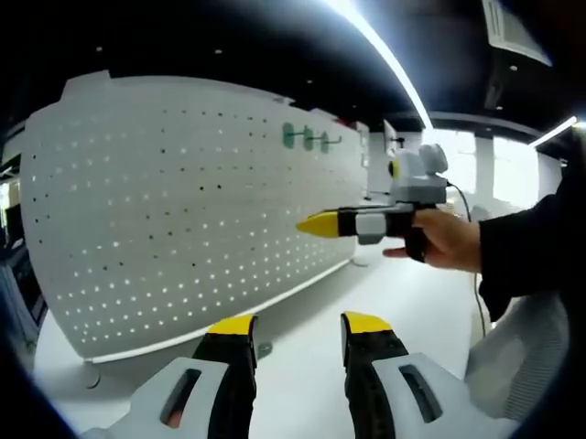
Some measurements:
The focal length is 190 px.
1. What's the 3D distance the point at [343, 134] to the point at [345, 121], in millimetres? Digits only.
4252
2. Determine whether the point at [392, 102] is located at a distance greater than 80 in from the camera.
yes
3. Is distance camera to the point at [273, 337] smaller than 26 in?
yes
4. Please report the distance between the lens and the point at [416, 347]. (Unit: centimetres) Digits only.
21.8
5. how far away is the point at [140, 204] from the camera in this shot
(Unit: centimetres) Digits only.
17.7
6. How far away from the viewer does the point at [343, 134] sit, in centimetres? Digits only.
42.9
